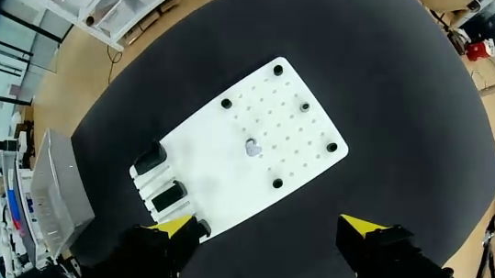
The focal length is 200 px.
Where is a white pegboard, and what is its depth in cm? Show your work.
Position in the image: (227, 175)
Edge pixels: (201, 108), (267, 207)
Apparent size = √((267 − 201)² + (207 − 108)²) = 119 px
Physical size ≈ 15.8 cm
Depth = focal length × physical size / apparent size = 200 × 15.8 / 119 = 26.6 cm
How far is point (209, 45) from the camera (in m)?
0.255
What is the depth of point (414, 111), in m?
0.238
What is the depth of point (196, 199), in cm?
24.6
